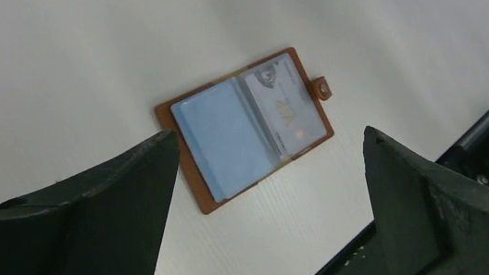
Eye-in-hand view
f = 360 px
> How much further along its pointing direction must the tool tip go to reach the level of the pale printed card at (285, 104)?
14.0 centimetres
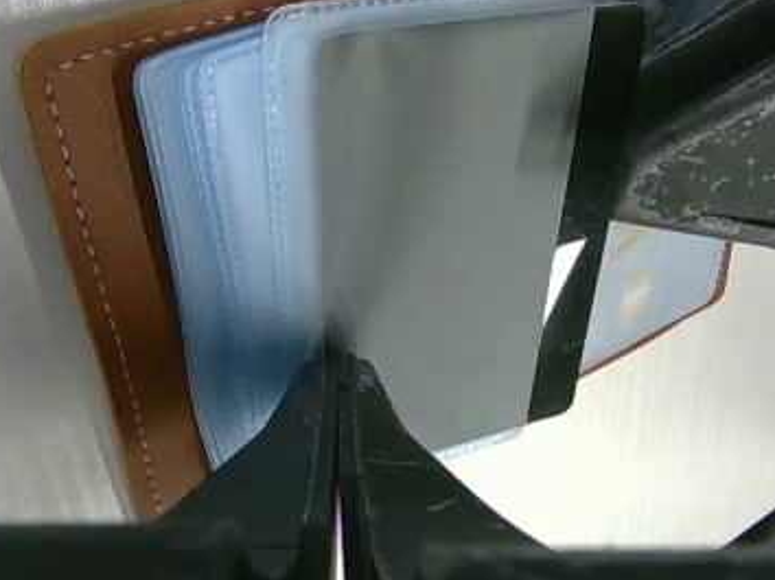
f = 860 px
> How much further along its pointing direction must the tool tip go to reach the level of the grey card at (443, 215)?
2.1 centimetres
